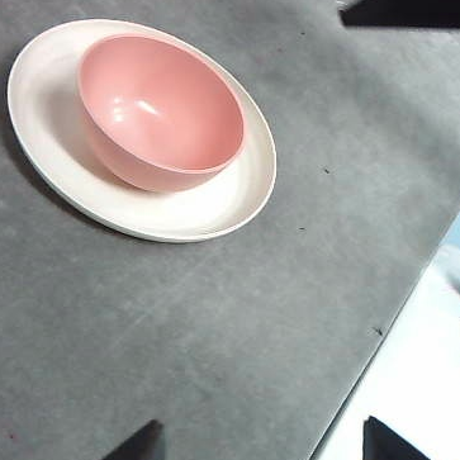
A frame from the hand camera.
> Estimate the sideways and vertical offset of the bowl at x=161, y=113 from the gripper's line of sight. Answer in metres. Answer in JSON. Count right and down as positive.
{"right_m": -0.083, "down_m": -0.048}
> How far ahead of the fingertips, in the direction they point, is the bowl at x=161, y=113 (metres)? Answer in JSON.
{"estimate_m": 0.372}
